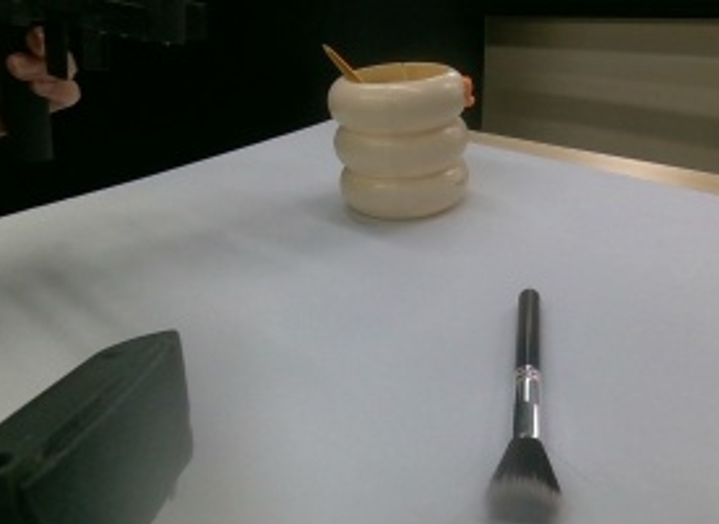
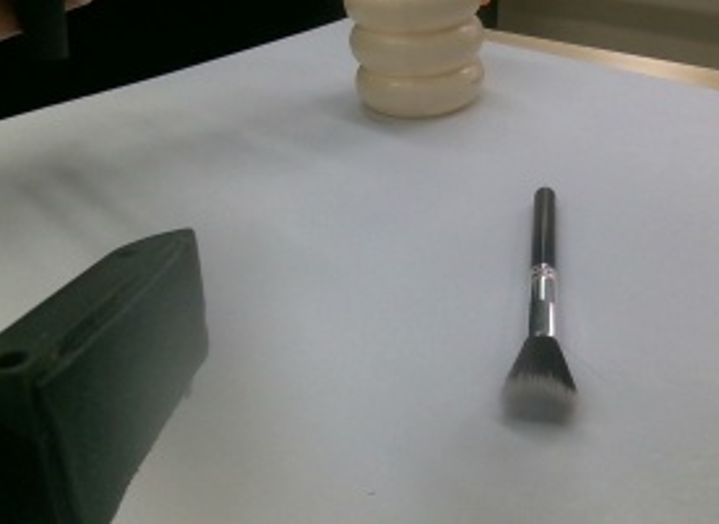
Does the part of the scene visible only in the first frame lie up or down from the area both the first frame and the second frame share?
Up
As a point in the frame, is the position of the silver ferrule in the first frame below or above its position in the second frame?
Below
